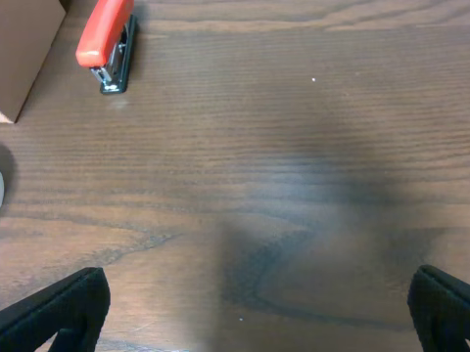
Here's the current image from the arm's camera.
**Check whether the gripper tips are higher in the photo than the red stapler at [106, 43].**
No.

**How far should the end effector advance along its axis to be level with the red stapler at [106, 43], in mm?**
171 mm.

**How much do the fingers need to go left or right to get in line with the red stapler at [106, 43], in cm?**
Estimate: 10.8 cm to the left.

